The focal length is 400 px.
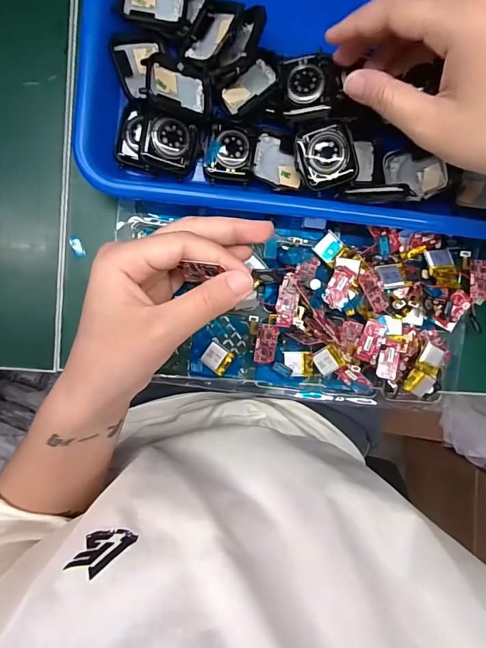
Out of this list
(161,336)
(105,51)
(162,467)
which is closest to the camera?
(161,336)

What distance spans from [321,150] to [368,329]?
0.12m

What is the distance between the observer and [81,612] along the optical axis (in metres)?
0.19

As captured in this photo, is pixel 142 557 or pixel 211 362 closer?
pixel 142 557

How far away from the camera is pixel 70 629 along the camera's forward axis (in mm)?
182

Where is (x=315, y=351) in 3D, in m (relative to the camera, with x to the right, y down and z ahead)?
(0.055, 0.020, 0.302)

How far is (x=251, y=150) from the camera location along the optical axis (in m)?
0.27

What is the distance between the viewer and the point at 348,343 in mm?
296

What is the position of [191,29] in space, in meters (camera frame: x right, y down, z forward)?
(-0.033, -0.187, 0.256)

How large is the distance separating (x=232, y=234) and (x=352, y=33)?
0.416ft

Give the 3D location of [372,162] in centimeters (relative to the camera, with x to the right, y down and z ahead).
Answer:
(8.9, -11.2, 27.8)

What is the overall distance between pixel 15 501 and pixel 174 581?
15.4 centimetres

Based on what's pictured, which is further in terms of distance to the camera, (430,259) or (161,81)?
(430,259)

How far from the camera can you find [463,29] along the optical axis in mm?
187

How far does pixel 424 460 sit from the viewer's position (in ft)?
3.13

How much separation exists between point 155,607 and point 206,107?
28.9 cm

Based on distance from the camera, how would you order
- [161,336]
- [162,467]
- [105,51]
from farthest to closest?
[162,467] > [105,51] > [161,336]

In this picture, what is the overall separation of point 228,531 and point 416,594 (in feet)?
0.36

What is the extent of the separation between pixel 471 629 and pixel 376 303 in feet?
0.62

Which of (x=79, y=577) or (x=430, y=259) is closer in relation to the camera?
(x=79, y=577)

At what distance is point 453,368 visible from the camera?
1.007 feet

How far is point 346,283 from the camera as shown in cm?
28.3

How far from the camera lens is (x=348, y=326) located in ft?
0.97
